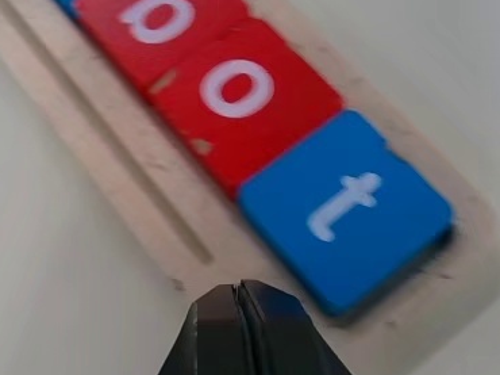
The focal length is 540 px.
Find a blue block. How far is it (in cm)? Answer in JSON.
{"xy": [346, 213], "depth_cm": 10.8}
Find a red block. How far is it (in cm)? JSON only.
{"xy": [162, 6], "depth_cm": 12.8}
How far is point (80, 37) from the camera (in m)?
0.134
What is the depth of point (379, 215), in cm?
10.7
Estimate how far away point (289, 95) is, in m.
0.118
